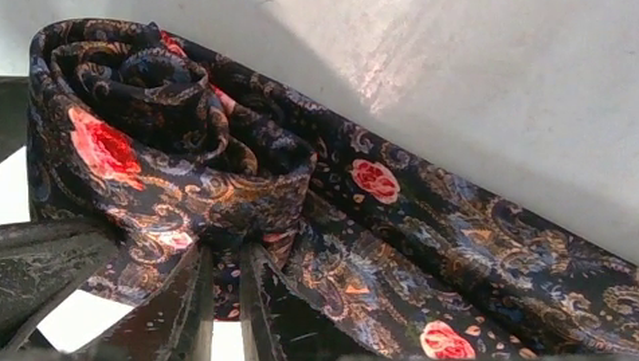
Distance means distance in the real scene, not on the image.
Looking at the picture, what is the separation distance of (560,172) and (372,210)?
4.0 cm

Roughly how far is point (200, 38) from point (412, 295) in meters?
0.081

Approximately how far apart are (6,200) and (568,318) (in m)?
0.223

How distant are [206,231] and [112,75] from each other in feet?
0.142

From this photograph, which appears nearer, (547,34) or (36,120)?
(547,34)

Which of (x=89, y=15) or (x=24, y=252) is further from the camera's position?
(x=89, y=15)

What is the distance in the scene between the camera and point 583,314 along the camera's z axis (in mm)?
122

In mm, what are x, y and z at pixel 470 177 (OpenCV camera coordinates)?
(31, -1, 127)

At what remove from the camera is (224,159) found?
12.9 centimetres

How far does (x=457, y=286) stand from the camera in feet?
0.440

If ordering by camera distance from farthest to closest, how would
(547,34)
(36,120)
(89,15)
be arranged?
(89,15) > (36,120) > (547,34)

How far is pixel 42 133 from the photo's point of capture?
0.128 meters

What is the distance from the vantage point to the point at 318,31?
5.05 inches

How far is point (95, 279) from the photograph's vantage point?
0.474 feet

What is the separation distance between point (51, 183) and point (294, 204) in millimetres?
60

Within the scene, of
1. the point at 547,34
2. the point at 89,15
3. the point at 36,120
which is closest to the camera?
the point at 547,34

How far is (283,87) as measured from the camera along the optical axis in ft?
0.449

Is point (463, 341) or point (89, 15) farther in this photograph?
point (89, 15)

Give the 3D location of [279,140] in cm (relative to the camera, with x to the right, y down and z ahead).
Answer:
(-1.0, -0.9, 13.4)

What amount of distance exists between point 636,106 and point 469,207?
0.113 ft

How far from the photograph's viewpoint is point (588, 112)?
110mm

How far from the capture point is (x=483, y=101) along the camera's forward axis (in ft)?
0.386

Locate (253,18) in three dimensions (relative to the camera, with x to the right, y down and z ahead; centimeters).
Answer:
(-1.6, -3.8, 13.4)
